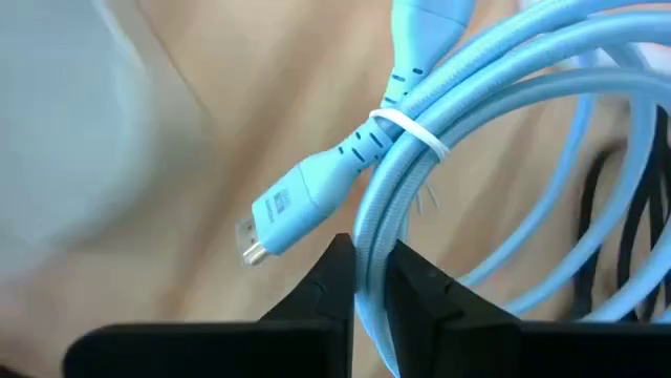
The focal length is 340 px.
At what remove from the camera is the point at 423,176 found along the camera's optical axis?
88 millimetres

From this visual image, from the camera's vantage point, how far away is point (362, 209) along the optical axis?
92 millimetres

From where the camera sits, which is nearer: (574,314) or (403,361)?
(403,361)

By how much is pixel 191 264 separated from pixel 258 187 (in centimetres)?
5.9

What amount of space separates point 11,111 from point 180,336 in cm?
22.1

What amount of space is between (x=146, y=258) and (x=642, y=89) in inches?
8.88

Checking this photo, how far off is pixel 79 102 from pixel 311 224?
0.541 feet

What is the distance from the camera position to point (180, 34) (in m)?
0.176

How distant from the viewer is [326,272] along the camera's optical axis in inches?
3.13

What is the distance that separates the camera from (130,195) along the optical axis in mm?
186

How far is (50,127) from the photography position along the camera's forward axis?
180mm

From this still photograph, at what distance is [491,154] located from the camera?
187mm

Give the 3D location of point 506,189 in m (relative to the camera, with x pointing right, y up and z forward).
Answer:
(0.095, 0.001, 0.190)

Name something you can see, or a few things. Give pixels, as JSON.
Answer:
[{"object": "light blue coiled USB cable", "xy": [453, 109]}]

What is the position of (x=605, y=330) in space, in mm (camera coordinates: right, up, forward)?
(28, -14, 35)

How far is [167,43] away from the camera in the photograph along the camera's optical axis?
0.176m

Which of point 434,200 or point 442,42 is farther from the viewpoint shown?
point 434,200

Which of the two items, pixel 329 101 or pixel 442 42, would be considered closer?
pixel 442 42
